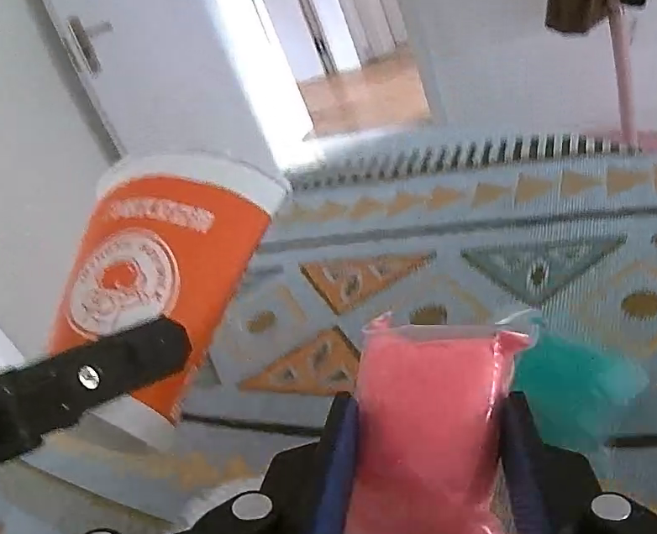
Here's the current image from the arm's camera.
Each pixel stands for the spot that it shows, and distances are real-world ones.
pixel (189, 123) → pixel (464, 121) length: 1.01 m
distance from camera to pixel (538, 69): 1.55 m
pixel (293, 105) distance to camera: 2.52 m
extra depth of pixel (189, 123) over pixel (163, 166): 1.63 m
3D distance between pixel (538, 69) and pixel (53, 386): 1.77 m
greater camera distance (pixel (53, 386), pixel (128, 23)): Pixel (128, 23)
